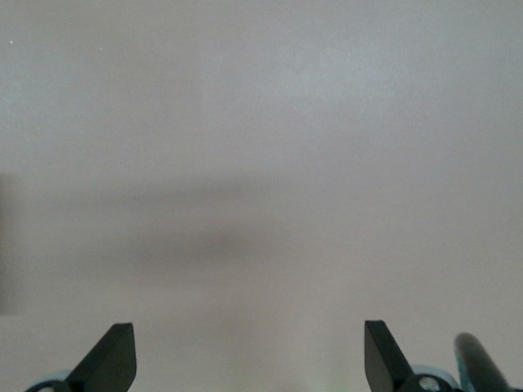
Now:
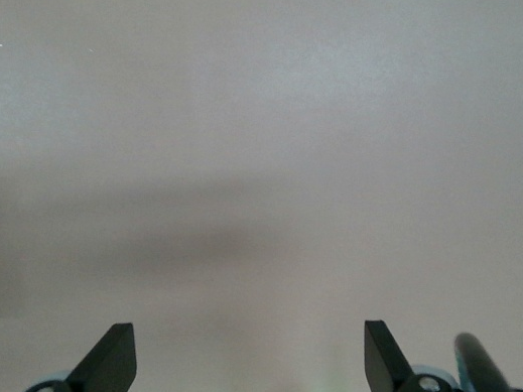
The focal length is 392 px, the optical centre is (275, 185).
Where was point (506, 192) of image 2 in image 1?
[511, 199]
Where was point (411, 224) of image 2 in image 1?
[416, 228]
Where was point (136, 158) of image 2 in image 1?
[143, 157]
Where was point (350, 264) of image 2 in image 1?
[354, 267]
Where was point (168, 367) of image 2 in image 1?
[171, 367]
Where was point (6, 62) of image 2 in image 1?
[16, 59]
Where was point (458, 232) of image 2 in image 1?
[462, 237]
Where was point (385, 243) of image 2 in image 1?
[390, 247]
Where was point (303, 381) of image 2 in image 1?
[305, 383]
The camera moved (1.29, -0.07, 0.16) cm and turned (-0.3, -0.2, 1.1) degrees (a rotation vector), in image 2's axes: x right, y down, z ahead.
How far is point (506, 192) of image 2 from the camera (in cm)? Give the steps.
Same point in image 1: (511, 199)
Lens distortion: small
Corrected for the turn = (511, 199) rotated by (0.3, 0.2, -1.1) degrees = (513, 192)
Parallax in x = 513 - 506 = 7 px, too small to triangulate
Estimated depth ≈ 64.8 cm
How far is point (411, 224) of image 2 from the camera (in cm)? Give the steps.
Same point in image 1: (416, 228)
Lens distortion: small
Corrected for the turn = (416, 228) rotated by (0.3, 0.2, -1.1) degrees = (418, 223)
Parallax in x = 418 - 411 = 7 px, too small to triangulate
Estimated depth ≈ 65.8 cm
